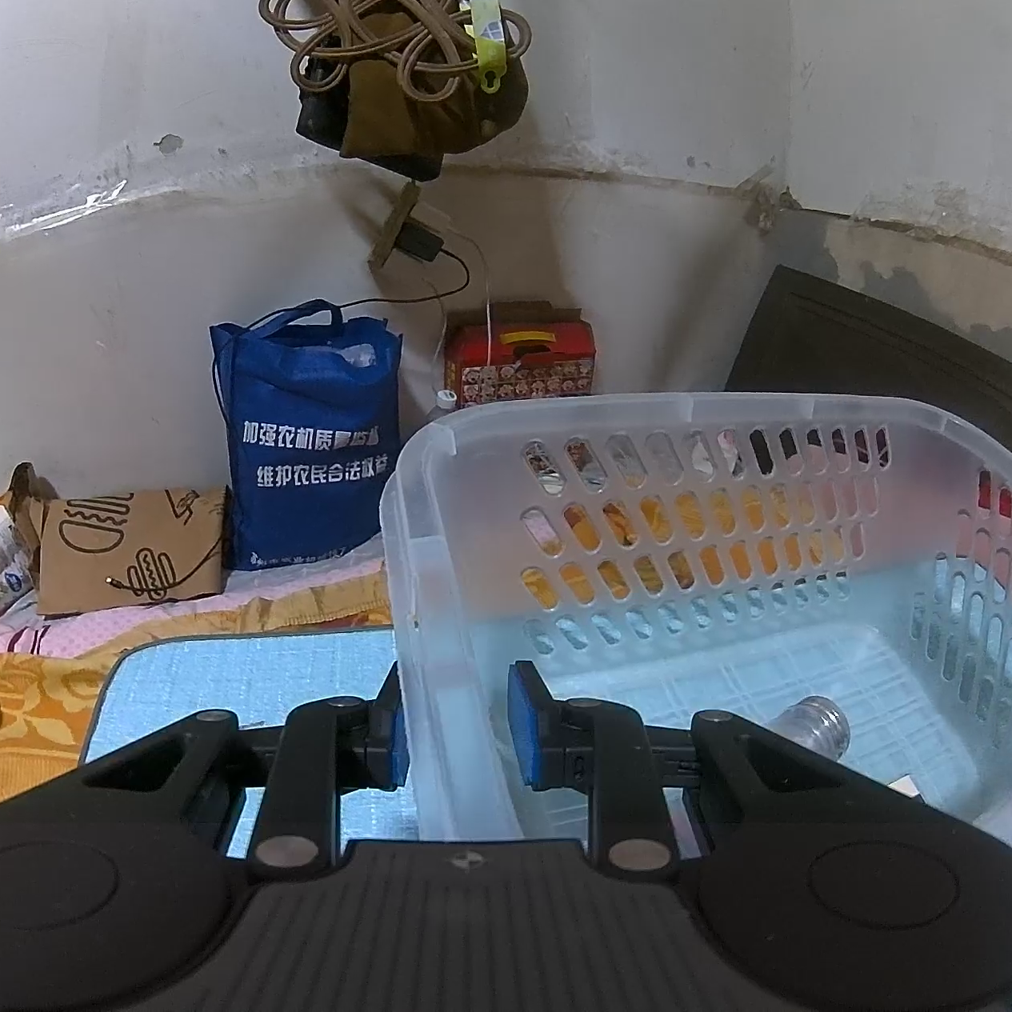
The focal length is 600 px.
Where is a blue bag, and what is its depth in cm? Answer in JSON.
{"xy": [310, 437], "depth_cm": 77.3}
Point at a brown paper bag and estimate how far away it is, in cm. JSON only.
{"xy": [130, 549], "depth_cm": 79.9}
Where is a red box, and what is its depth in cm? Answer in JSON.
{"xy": [522, 365], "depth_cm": 96.1}
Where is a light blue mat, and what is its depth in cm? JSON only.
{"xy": [254, 685], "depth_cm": 26.7}
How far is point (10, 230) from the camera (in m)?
0.566
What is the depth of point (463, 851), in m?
0.061
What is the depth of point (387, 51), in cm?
47.9
